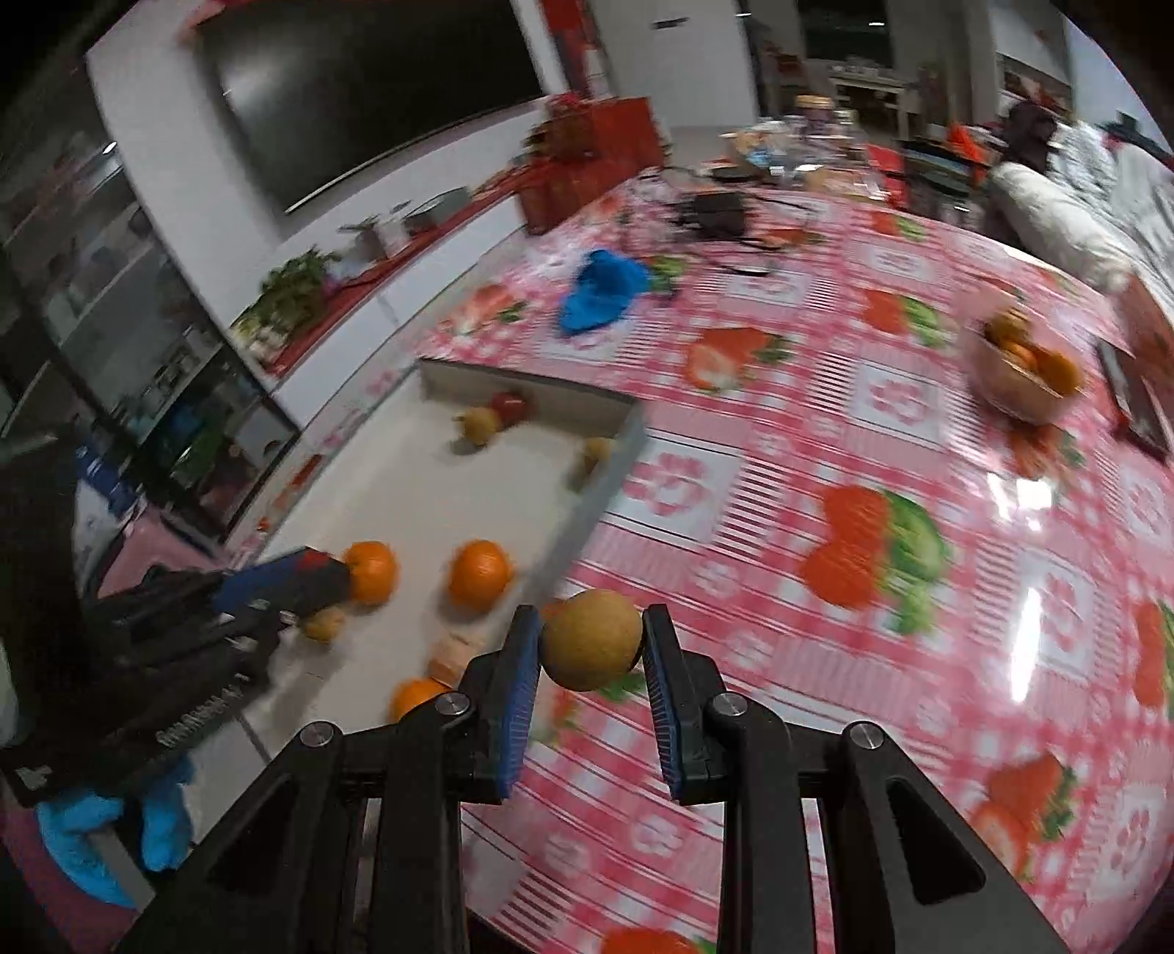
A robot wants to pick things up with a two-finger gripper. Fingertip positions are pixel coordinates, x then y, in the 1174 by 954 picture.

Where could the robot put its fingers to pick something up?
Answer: [[451, 625], [528, 551]]

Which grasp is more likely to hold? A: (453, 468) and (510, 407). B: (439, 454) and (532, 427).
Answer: B

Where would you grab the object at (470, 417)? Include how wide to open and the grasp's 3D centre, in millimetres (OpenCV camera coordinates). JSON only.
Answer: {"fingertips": [[455, 426], [514, 448]], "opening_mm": 62, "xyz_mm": [-75, -45, 306]}

